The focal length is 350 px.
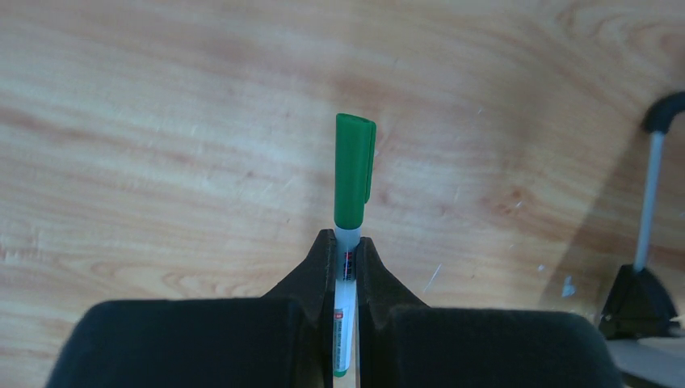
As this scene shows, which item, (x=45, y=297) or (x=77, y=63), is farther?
(x=45, y=297)

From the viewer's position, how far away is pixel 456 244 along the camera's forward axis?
0.706 ft

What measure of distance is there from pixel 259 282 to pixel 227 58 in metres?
0.13

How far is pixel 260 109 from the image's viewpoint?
0.591ft

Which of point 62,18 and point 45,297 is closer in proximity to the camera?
point 62,18

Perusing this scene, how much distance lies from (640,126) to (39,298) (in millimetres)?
374

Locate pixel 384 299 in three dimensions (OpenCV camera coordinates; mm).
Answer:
(8, 23, 79)

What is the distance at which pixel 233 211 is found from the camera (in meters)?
0.20

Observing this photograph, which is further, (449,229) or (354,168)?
(449,229)

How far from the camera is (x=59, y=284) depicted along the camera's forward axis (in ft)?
0.71

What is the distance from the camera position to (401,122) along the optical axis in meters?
0.18

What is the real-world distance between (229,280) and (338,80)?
5.46 inches

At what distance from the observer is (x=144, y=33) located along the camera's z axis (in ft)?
0.54

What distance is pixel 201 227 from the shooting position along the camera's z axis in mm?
204

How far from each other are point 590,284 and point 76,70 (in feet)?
1.07

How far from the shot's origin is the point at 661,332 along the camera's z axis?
0.19m

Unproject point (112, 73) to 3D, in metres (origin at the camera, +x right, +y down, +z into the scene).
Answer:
(-0.117, -0.061, 0.171)
